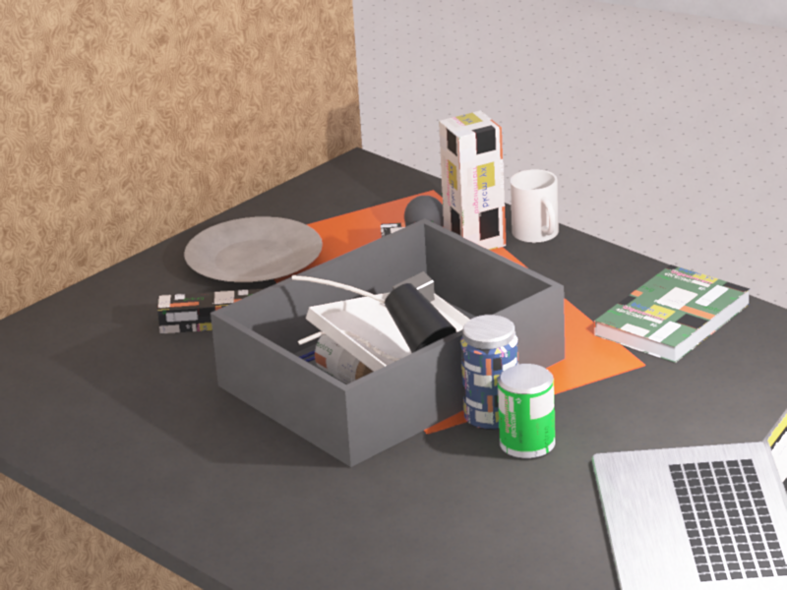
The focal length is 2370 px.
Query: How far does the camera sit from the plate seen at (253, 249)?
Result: 375 cm
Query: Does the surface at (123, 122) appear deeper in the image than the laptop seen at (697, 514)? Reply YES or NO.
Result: YES
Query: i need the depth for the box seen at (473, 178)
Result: 364 cm
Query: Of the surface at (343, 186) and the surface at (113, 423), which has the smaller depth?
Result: the surface at (113, 423)
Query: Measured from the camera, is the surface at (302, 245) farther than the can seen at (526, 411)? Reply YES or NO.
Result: YES
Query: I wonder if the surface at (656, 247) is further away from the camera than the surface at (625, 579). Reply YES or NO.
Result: YES
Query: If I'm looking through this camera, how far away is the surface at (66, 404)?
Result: 337 cm
